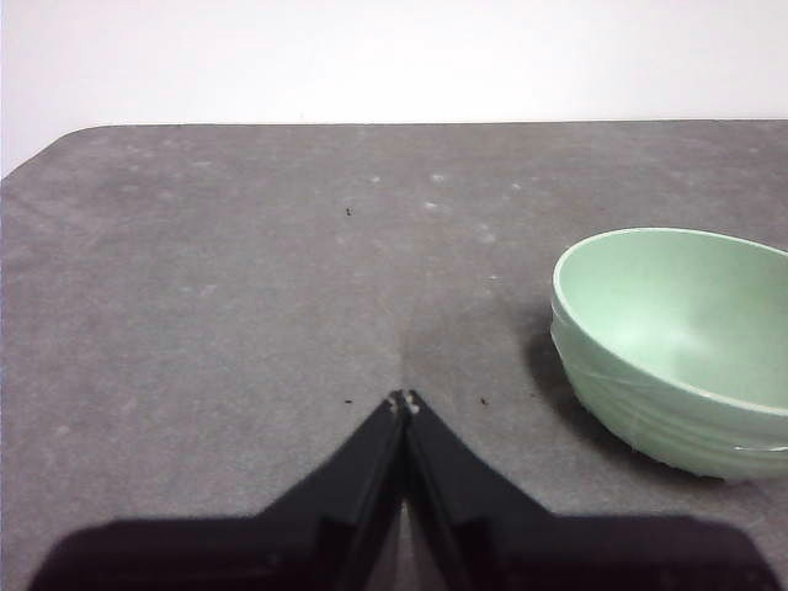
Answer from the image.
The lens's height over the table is 216 mm.
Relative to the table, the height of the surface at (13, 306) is 0 mm.
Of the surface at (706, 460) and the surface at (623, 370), the surface at (623, 370) is higher.
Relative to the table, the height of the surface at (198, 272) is 0 mm.
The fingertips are 121 mm off the table.
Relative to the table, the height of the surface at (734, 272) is 59 mm.
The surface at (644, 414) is 51 mm above the table.
